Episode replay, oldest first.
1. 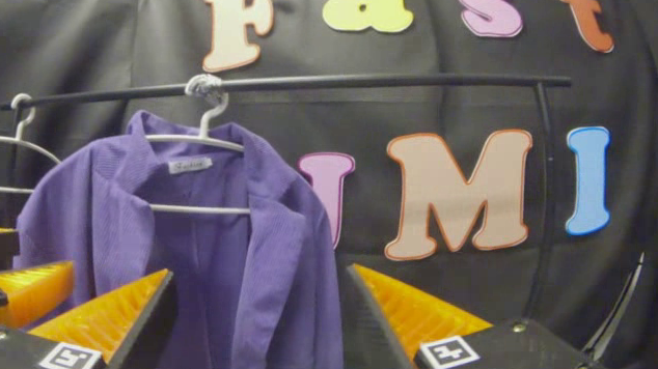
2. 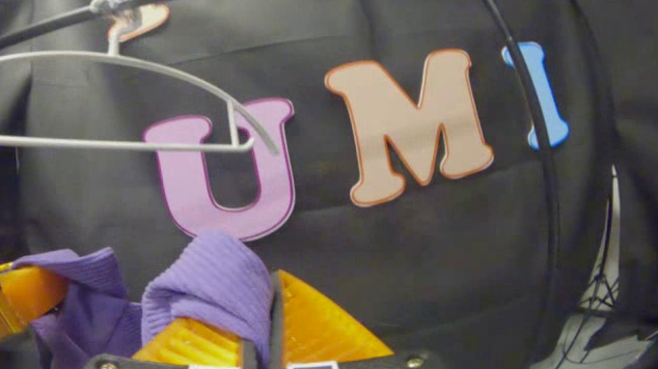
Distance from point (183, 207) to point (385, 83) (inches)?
19.1 inches
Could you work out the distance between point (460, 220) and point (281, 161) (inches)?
15.7 inches
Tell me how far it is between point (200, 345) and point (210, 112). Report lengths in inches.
23.7 inches
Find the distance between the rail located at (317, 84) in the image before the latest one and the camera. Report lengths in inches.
14.9 inches
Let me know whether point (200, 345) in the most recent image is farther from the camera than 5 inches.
No
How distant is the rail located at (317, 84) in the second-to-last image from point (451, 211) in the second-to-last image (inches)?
18.1 inches
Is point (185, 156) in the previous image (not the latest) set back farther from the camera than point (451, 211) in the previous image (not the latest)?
No
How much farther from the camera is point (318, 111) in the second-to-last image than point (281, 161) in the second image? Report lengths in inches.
4.1 inches
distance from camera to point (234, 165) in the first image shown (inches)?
15.7 inches
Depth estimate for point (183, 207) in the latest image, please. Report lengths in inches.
23.1 inches
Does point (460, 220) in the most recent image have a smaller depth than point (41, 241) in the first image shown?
No
